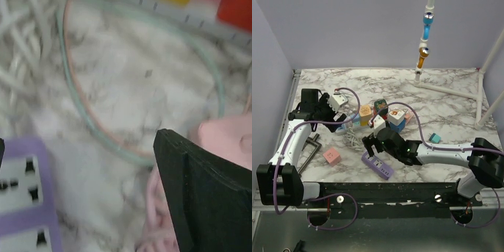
For the fingers to line up with the purple power strip at column 26, row 215, the hand should shift 37mm to the left.
